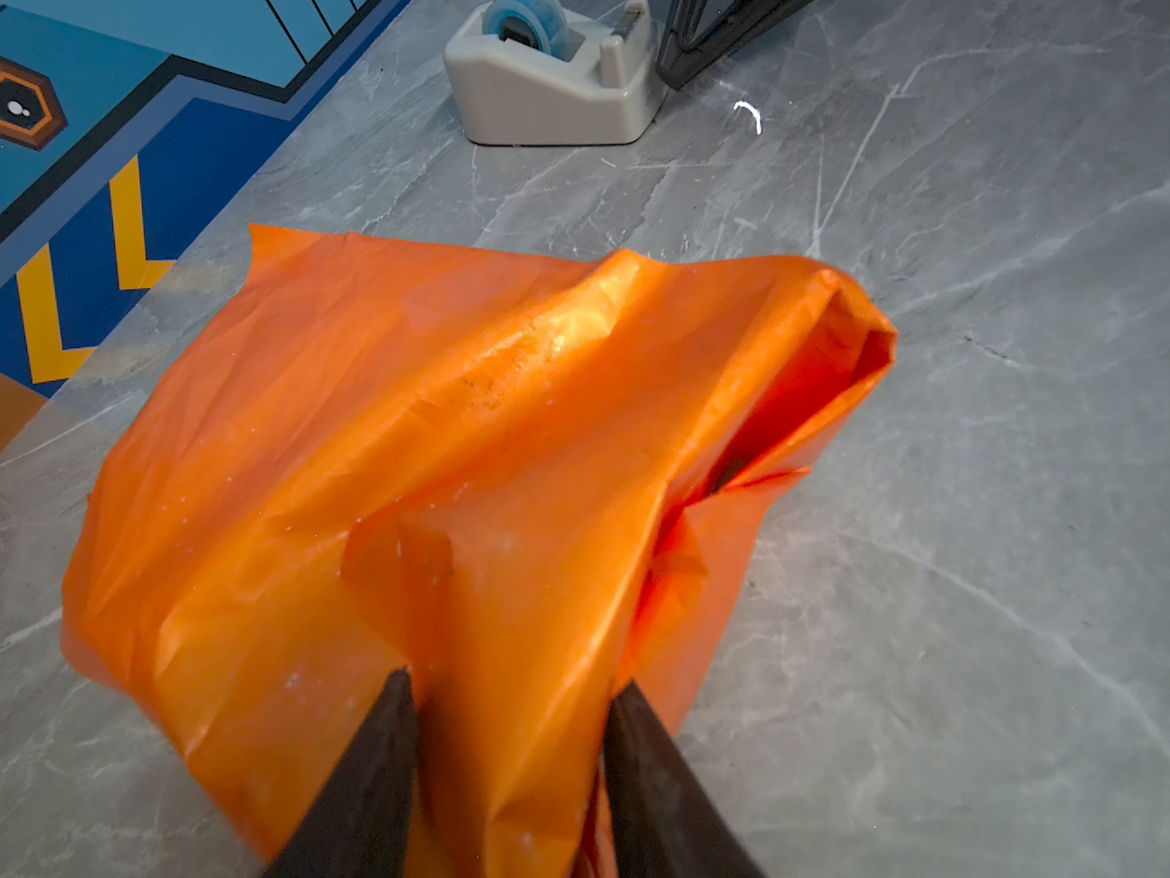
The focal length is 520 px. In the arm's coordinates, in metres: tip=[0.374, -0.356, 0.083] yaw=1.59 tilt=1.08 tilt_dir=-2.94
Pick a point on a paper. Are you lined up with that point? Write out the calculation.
Paper: at (431, 435)
Going straight down, the gripper lands at: (507, 707)
Error right in the image ≈ -0.016 m
Error up in the image ≈ 0.053 m
Image right, in the arm's axes = (cos(yaw), sin(yaw)) = (cos(1.59), sin(1.59)) = (-0.019, 1.000)
Image up, in the arm's axes = (-sin(yaw), cos(yaw)) = (-1.000, -0.019)
Move = error right * image right + error up * image up = -0.016 * (-0.019, 1.000) + 0.053 * (-1.000, -0.019) = (-0.053, -0.017) m
New position = tip + move = (0.374, -0.356) + (-0.053, -0.017) = (0.321, -0.373) m
Distance to move = sqrt((-0.053)^2 + (-0.017)^2) = 0.056 m
Lined up (within 0.02 m)? 0.056 >= 0.02, so no
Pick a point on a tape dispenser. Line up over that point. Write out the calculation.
Tape dispenser: at (542, 91)
Going straight down, the gripper lands at: (507, 707)
Error right in the image ≈ 0.009 m
Error up in the image ≈ 0.271 m
Image right, in the arm's axes = (cos(yaw), sin(yaw)) = (cos(1.59), sin(1.59)) = (-0.019, 1.000)
Image up, in the arm's axes = (-sin(yaw), cos(yaw)) = (-1.000, -0.019)
Move = error right * image right + error up * image up = 0.009 * (-0.019, 1.000) + 0.271 * (-1.000, -0.019) = (-0.271, 0.004) m
New position = tip + move = (0.374, -0.356) + (-0.271, 0.004) = (0.103, -0.352) m
Distance to move = sqrt((-0.271)^2 + 0.004^2) = 0.271 m
Lined up to begin with (within 0.02 m)? 0.271 >= 0.02, so no
